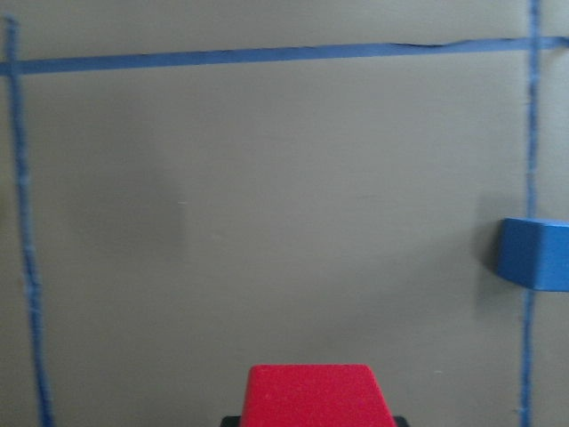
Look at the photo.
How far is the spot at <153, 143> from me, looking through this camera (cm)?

31.0 cm

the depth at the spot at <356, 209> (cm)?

33.0 cm

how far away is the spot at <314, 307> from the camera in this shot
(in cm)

33.4 cm

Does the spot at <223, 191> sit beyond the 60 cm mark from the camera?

nope

